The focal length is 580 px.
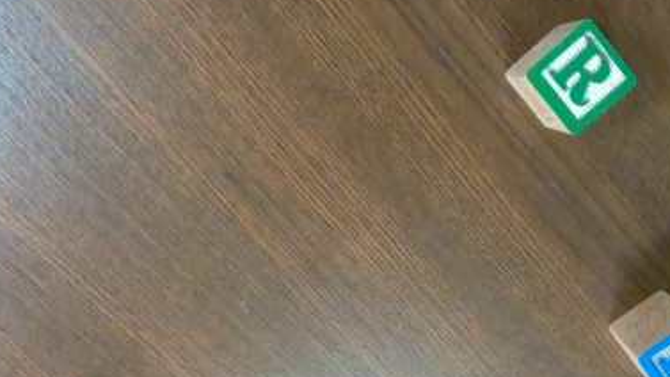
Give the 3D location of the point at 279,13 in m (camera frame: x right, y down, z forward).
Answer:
(-0.021, -0.069, 0.233)

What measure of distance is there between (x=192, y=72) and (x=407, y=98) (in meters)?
0.09

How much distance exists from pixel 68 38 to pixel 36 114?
0.04m

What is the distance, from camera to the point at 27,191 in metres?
0.26

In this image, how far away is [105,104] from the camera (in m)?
0.24

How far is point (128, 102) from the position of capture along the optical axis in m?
0.24

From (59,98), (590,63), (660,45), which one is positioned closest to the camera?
(590,63)

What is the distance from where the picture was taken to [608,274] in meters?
0.24

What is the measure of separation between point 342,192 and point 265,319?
0.07 metres

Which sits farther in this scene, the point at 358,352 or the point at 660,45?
the point at 358,352

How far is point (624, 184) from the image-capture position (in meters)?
0.24

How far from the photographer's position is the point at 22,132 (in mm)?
250

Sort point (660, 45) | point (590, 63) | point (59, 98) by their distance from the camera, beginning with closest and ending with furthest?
1. point (590, 63)
2. point (660, 45)
3. point (59, 98)

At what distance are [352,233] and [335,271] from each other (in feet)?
0.06

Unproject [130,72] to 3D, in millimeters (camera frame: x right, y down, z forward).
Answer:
(-82, -47, 242)

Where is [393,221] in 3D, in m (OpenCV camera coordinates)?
(0.026, 0.014, 0.246)

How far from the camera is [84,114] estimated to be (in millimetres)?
246

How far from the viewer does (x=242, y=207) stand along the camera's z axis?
0.820ft

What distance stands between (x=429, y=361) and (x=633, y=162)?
0.410 ft

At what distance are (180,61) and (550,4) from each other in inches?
5.88

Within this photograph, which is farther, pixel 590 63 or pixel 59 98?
pixel 59 98

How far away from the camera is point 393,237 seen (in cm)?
24.8

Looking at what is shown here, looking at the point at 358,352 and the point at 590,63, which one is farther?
the point at 358,352
